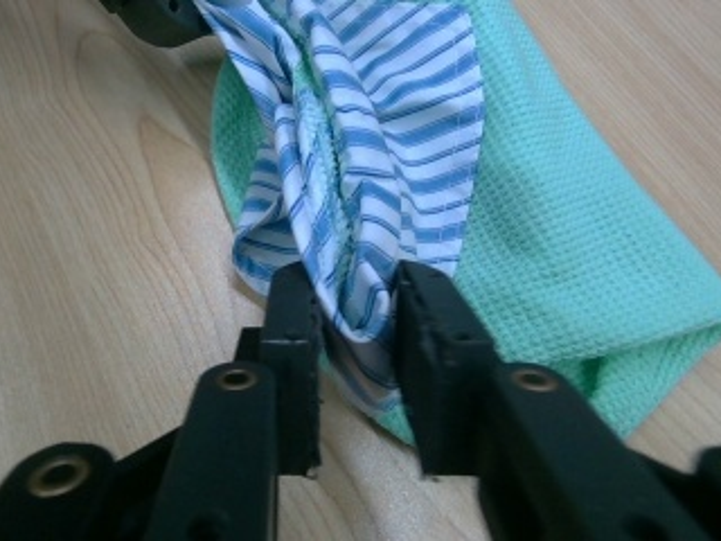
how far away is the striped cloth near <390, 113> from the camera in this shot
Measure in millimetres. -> 132 millimetres
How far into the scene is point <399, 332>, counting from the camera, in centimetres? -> 9.3 centimetres
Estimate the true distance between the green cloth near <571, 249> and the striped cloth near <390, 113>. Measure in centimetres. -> 6.4 centimetres
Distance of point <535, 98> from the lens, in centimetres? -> 15.5 centimetres
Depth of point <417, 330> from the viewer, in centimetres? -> 8.2 centimetres
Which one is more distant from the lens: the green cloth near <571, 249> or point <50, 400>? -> the green cloth near <571, 249>
